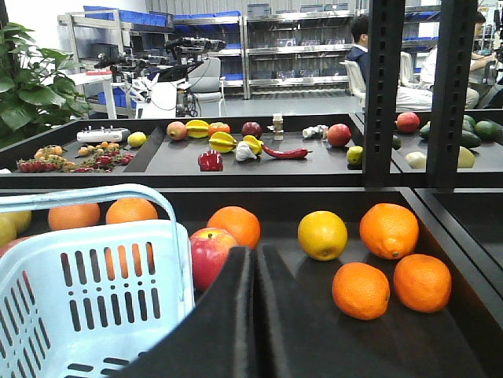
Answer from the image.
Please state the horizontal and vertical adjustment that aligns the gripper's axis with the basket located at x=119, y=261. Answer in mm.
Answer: left by 157 mm / down by 199 mm
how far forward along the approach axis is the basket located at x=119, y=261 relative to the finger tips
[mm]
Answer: 315 mm
